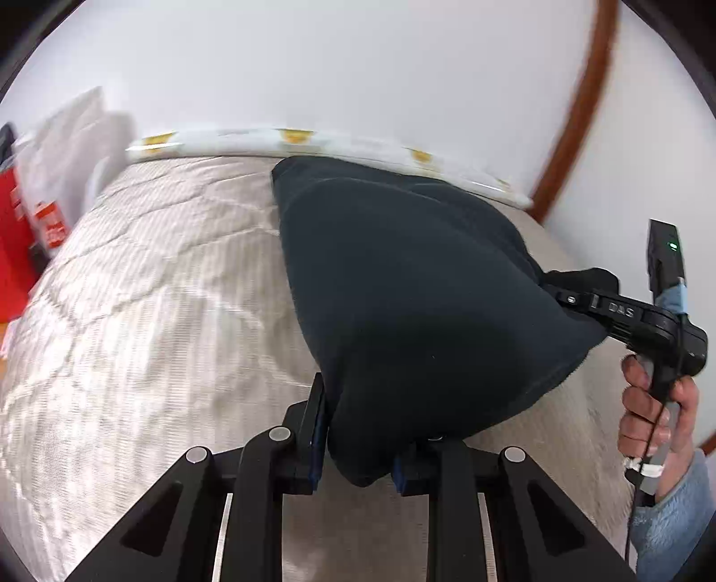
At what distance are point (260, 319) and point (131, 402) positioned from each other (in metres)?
0.110

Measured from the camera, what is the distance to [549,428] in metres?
0.177

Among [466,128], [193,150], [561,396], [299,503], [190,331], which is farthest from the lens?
[466,128]

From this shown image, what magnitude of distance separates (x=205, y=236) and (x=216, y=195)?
93 mm

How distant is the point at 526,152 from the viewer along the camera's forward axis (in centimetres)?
53.2

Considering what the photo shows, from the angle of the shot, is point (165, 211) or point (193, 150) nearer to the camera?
point (165, 211)

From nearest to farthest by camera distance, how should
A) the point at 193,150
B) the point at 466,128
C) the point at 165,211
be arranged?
the point at 165,211 → the point at 193,150 → the point at 466,128

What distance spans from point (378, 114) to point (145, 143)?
1.413 ft

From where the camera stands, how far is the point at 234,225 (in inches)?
10.16

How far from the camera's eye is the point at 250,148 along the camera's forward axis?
0.370m

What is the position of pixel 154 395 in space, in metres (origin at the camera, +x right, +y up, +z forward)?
(-0.122, -0.052, 0.130)

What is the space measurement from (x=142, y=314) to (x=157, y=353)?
4.0cm

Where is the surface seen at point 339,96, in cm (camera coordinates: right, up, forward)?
(-2.7, 38.3, 38.4)

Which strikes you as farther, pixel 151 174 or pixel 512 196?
pixel 512 196

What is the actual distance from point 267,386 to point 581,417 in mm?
289

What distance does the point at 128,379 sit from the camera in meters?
0.129

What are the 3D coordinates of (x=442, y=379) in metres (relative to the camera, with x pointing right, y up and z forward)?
(0.029, -0.023, 0.087)

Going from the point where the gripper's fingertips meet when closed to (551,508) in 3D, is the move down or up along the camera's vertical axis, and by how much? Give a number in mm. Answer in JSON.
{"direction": "down", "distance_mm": 17}

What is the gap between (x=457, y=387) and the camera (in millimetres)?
85

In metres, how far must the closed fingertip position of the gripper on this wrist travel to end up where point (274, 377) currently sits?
0.060

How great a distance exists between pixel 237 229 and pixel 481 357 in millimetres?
252

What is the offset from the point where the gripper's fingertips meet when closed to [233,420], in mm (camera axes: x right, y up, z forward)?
(-68, -27, 7)

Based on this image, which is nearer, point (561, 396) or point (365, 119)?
point (561, 396)

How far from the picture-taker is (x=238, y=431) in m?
0.134

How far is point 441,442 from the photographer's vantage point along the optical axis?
0.243 feet

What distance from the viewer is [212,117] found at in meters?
0.348

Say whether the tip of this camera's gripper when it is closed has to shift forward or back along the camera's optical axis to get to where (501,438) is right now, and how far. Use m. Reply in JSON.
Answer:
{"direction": "forward", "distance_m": 0.034}
